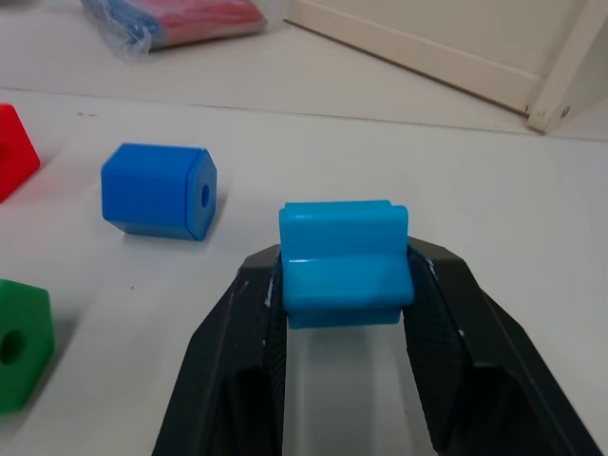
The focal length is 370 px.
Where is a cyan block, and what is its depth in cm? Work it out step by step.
Pixel: (344, 261)
Edge pixels: (283, 266), (407, 260)
Size in pixels = √((407 − 283)² + (266 − 260)²) = 124 px
Real size ≈ 2.9 cm
Distance from the camera = focal length × real size / size in pixels = 370 × 2.9 / 124 = 8.7 cm
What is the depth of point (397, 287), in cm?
8.1
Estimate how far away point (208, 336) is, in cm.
6.5
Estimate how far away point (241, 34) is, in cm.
35.0
